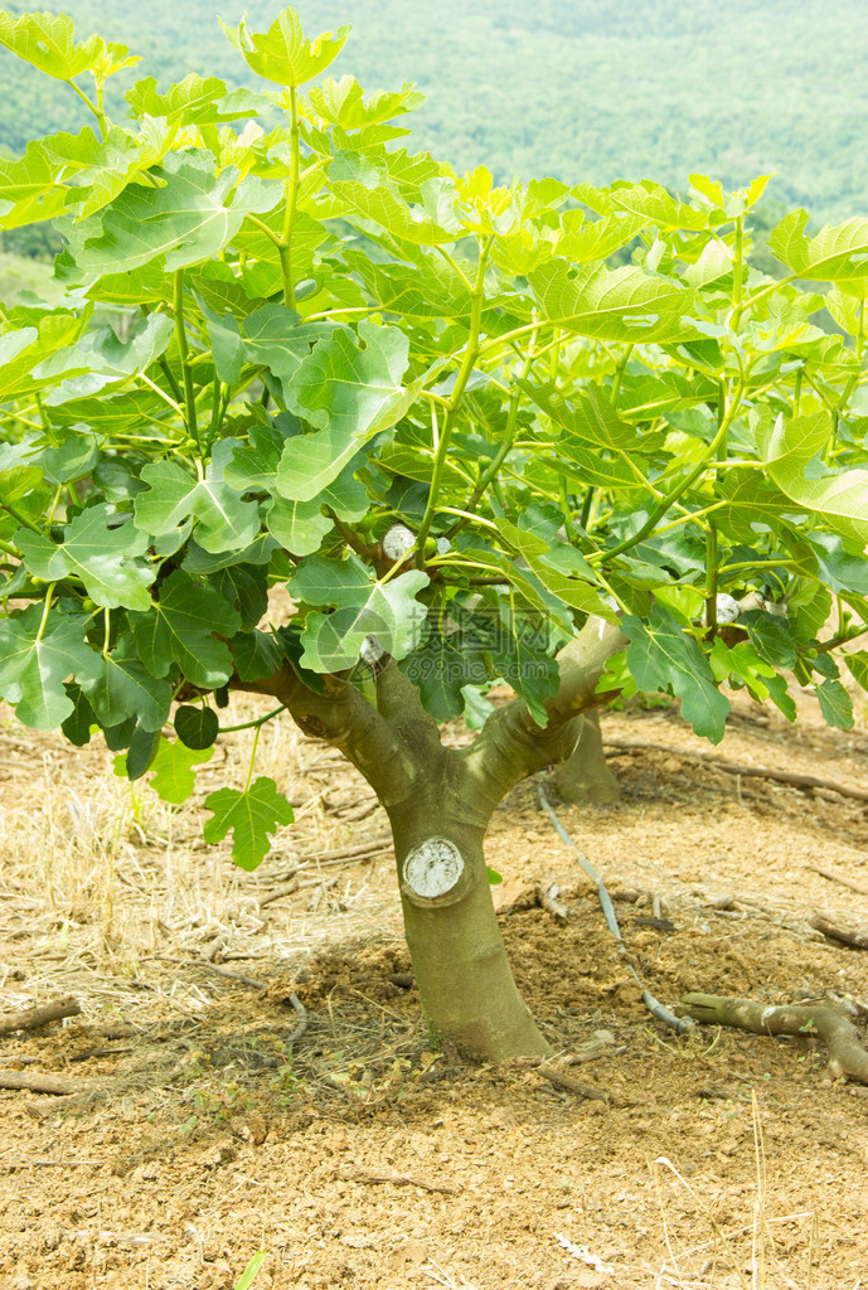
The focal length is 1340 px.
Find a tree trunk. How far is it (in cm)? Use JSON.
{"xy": [452, 823], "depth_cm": 193.4}
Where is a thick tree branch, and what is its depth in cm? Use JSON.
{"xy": [563, 709], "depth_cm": 173.3}
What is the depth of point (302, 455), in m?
1.27
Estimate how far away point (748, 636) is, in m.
1.68
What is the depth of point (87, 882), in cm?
283.5
